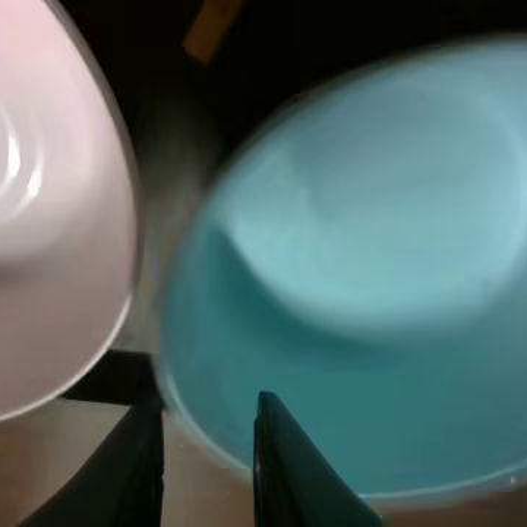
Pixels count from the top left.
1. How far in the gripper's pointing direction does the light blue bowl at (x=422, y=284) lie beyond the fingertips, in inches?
The fingertips would draw even with the light blue bowl at (x=422, y=284) after a forward move of 2.1 inches.
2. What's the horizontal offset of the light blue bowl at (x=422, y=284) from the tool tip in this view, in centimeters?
The side offset from the fingertips to the light blue bowl at (x=422, y=284) works out to 6.5 centimeters right.
